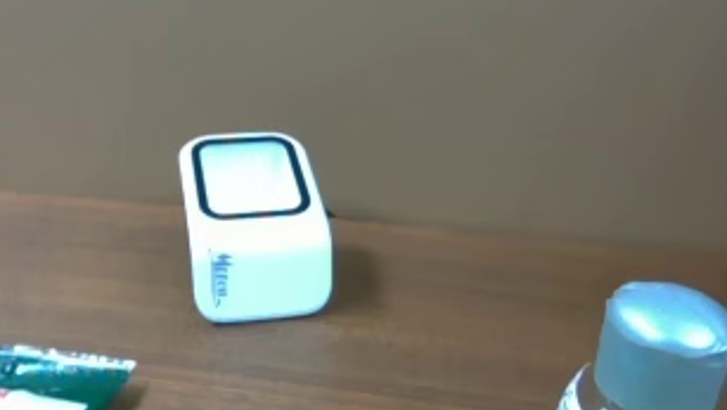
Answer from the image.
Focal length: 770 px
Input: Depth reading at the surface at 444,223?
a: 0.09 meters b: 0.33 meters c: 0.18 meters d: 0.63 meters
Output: d
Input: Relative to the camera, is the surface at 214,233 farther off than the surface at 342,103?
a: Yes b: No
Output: b
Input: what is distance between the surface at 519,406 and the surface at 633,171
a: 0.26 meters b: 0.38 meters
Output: a
